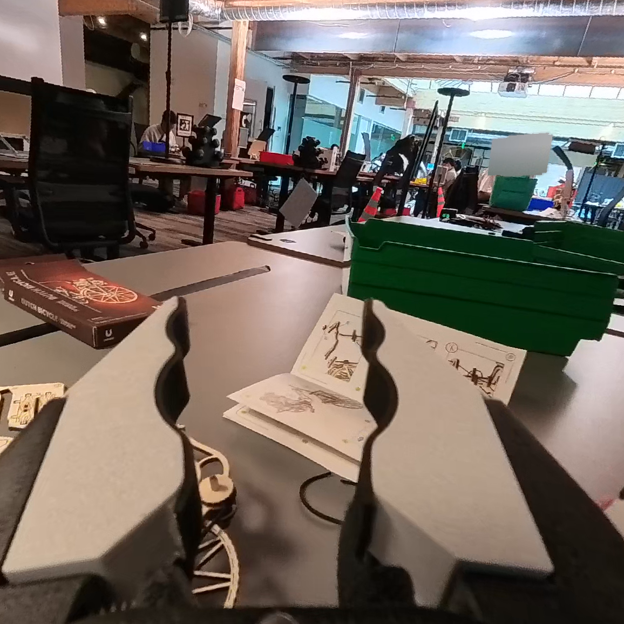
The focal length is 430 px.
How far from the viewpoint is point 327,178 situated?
15.950 ft

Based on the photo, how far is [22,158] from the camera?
7.004 ft

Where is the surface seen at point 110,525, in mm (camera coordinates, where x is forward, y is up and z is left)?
(62, -33, 31)

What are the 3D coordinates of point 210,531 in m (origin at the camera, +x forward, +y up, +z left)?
(0.177, -0.096, 0.044)

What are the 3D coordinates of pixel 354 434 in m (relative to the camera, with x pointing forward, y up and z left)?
(0.281, -0.082, -0.027)

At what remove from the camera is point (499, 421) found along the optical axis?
0.088 metres

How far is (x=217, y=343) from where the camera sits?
1.352 ft

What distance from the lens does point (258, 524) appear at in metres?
0.211

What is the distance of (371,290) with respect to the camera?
503mm

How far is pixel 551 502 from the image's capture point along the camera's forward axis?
72mm

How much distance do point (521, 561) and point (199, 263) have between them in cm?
66.5

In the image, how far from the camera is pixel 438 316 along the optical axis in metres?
0.511

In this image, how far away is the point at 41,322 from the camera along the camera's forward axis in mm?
393
